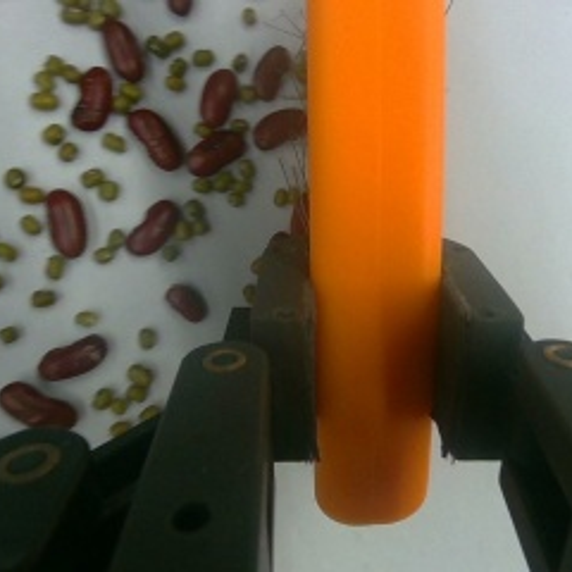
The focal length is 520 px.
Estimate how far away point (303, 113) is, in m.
0.145
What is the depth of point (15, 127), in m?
0.121
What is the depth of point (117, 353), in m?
0.129
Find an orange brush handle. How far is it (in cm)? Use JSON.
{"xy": [377, 41], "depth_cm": 6.7}
